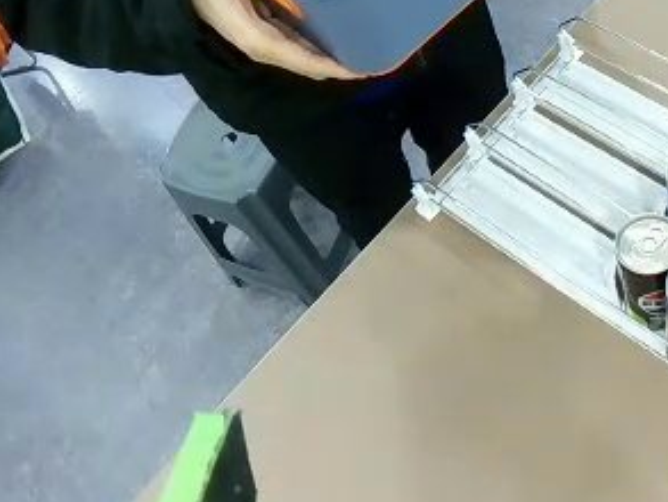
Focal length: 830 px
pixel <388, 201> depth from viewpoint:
1.132 m
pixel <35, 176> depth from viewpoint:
2.360 m
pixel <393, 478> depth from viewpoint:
0.694 m
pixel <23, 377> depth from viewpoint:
2.030 m
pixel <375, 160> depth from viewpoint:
1.045 m
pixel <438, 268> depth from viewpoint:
0.767 m
